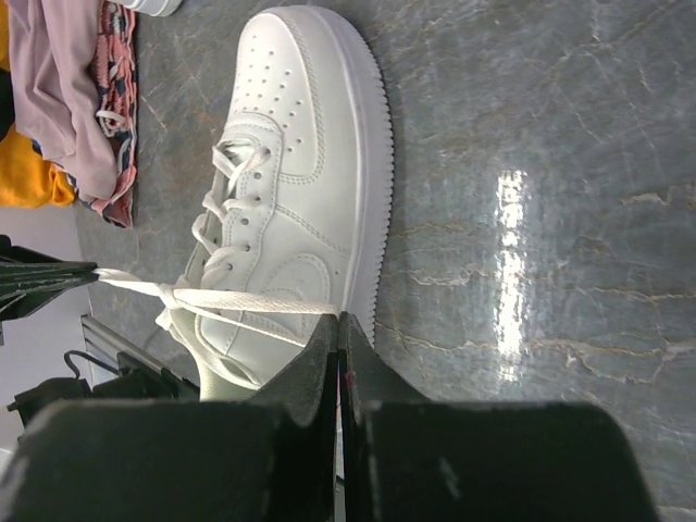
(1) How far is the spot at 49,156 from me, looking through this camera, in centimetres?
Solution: Close to 54.6 cm.
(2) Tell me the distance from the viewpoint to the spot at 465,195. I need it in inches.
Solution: 8.8 in from the camera.
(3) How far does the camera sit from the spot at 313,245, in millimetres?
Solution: Roughly 234 mm.
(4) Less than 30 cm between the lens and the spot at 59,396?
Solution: No
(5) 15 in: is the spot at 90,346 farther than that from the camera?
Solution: Yes
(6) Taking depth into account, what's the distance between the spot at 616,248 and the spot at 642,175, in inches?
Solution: I'd say 1.2 in.
